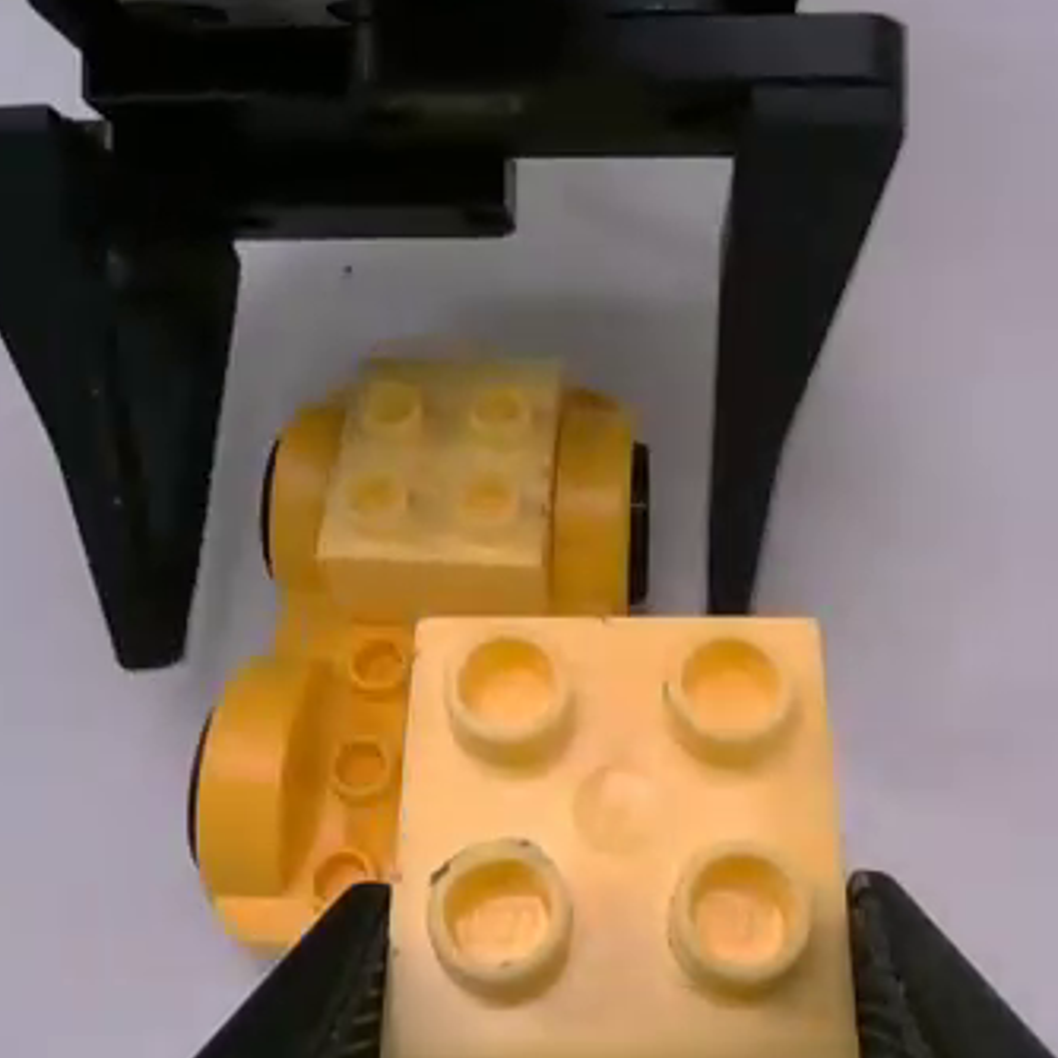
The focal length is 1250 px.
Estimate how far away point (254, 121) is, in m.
0.184
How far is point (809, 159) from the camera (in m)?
0.152
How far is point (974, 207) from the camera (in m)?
0.266
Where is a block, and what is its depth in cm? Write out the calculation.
Pixel: (622, 1040)
Endpoints: (391, 928), (844, 928)
Size in pixels = 844 − 391 = 453 px
Actual size ≈ 3.1 cm
Distance = focal length × actual size / size in pixels = 1250 × 3.1 / 453 = 8.6 cm
